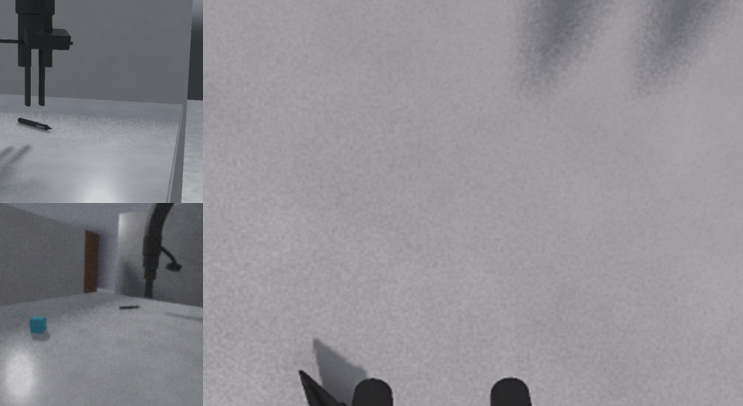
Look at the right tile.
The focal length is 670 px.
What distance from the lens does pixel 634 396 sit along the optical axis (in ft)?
0.63

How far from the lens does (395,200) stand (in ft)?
0.55

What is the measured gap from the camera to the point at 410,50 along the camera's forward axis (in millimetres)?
157

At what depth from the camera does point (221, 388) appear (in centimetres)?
18.1

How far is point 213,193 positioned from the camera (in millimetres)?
164

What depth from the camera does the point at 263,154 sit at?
162 millimetres

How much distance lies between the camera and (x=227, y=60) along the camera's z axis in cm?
15.5

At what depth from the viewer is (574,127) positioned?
165 millimetres

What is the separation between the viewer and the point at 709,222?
17.6cm
